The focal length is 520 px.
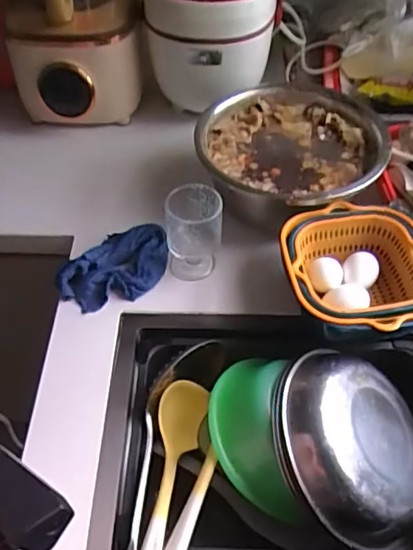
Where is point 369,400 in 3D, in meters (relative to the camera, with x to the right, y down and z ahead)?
(0.175, 0.136, 0.563)

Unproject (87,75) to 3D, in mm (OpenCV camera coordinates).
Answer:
(-191, -318, 838)

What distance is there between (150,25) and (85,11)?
12.9 centimetres

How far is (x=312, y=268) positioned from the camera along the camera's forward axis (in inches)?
24.83

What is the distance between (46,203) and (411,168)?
2.046ft

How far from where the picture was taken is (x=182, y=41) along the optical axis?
794 mm

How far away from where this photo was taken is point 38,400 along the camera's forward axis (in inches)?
26.21

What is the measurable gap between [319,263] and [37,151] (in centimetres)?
58.4

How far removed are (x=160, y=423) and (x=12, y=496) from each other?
372 mm

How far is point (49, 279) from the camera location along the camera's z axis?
0.82 metres

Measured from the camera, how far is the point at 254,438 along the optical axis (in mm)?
550

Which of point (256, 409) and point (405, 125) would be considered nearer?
point (256, 409)

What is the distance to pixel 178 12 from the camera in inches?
29.78

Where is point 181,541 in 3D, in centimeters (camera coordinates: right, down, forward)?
(-2.5, 25.7, 49.3)

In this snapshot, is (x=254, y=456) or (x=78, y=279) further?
(x=78, y=279)

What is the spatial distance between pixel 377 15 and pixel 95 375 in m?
0.81

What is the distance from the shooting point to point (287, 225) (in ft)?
2.11

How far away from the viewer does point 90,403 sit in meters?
0.66

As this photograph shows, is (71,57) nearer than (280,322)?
No

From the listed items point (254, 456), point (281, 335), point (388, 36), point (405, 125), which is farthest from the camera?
point (388, 36)

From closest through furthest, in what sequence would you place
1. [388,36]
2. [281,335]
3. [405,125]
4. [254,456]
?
1. [254,456]
2. [281,335]
3. [405,125]
4. [388,36]

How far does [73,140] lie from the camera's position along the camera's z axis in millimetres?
924

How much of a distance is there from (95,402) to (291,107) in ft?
1.70
